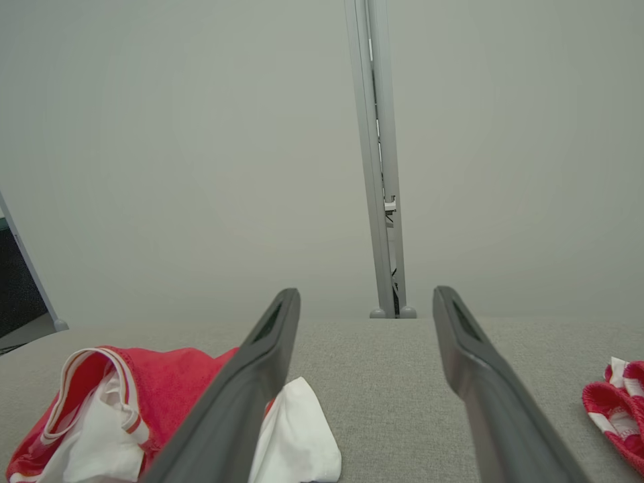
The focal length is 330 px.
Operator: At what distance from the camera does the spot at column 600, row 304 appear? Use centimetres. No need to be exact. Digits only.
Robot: 62
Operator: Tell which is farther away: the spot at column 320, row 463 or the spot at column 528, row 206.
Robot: spot at column 528, row 206
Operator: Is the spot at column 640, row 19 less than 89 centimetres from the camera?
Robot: Yes
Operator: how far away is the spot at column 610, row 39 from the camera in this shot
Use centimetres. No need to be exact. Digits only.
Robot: 48
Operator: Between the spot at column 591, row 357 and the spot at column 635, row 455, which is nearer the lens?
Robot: spot at column 635, row 455
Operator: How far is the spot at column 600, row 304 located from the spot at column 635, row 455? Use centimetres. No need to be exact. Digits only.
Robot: 57
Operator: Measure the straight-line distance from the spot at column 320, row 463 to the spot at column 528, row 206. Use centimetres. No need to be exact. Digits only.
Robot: 59
